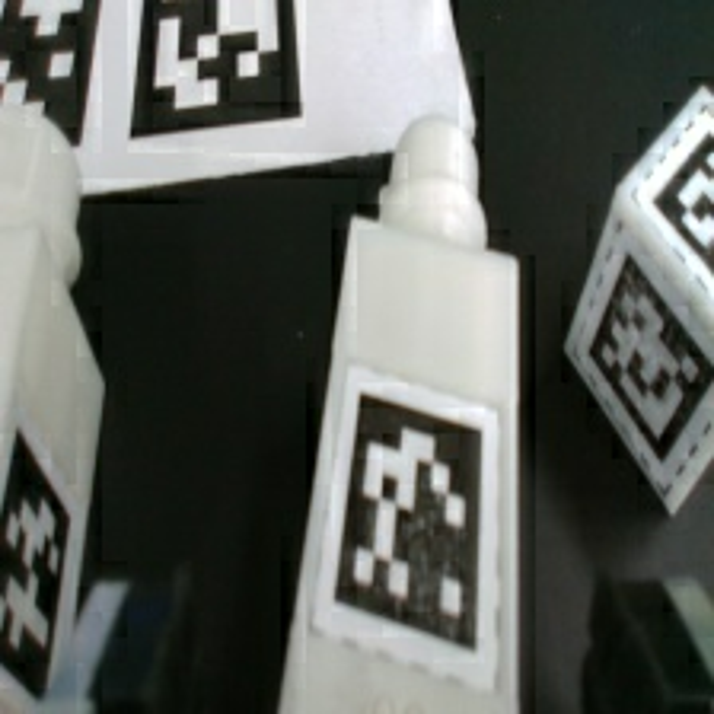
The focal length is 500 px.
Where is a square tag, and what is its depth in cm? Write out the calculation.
Pixel: (409, 572)
Opposite edges: (325, 517), (496, 536)
Size in pixels = √((496 - 325)² + (536 - 517)²) = 172 px
Physical size ≈ 2.5 cm
Distance from the camera = focal length × physical size / size in pixels = 500 × 2.5 / 172 = 7.3 cm
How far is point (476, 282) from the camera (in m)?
0.089
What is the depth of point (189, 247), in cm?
12.8
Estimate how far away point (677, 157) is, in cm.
10.2
